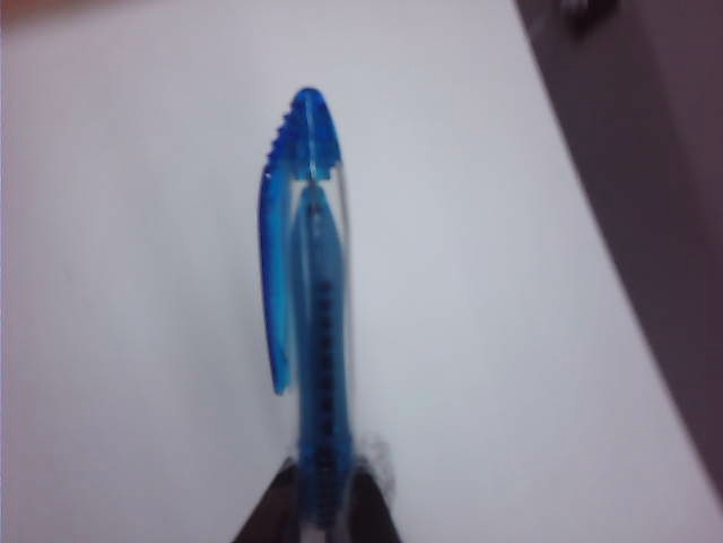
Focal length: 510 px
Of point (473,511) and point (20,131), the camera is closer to point (20,131).
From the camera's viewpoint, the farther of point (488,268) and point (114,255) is point (488,268).
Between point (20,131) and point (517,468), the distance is 301 millimetres.
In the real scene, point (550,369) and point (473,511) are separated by 89 millimetres, point to point.
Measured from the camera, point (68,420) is 233 millimetres away.
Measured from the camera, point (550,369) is 294 millimetres away.
